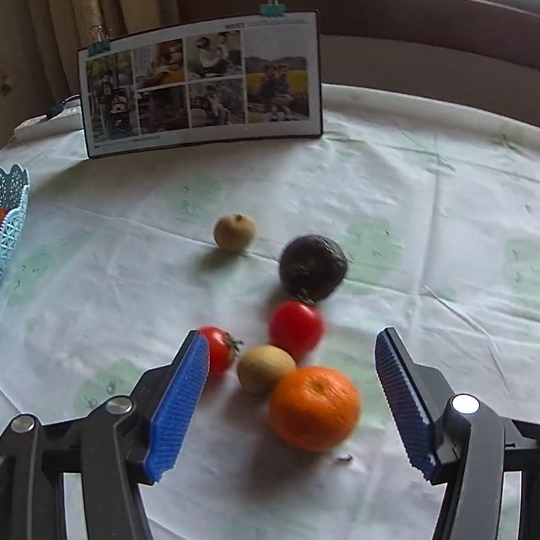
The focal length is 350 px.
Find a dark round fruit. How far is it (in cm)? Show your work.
Position in the image: (313, 267)
Opposite edges: (279, 256), (342, 282)
Size in the image = sqrt((342 - 279)**2 + (282 - 256)**2) = 68 px
Real size ~ 4.0 cm
Depth = focal length * real size / size in the image = 350 * 4.0 / 68 = 20.6 cm
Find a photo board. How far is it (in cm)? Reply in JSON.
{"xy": [205, 85], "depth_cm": 34.6}
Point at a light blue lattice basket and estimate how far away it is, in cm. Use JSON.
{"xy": [5, 190], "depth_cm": 27.8}
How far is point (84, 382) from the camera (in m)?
0.165
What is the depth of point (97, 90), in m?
0.344
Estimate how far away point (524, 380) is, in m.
0.151
